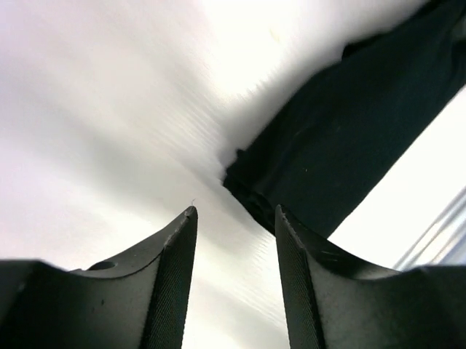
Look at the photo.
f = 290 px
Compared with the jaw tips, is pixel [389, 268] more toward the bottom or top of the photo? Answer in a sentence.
Pixel [389, 268] is nearer the bottom of the photo than the jaw tips.
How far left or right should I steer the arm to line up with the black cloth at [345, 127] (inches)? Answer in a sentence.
Relative to the jaws, the side-to-side position of the black cloth is 3.6 in right.
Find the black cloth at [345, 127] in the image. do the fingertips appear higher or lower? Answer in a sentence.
The fingertips are lower in the image.
